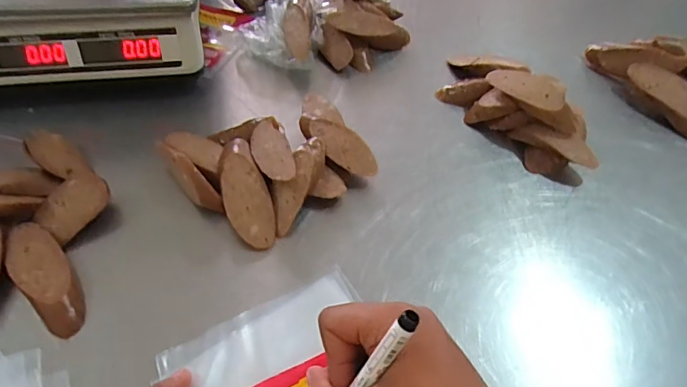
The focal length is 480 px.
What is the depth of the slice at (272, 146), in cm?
45.0
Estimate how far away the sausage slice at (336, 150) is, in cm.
46.5
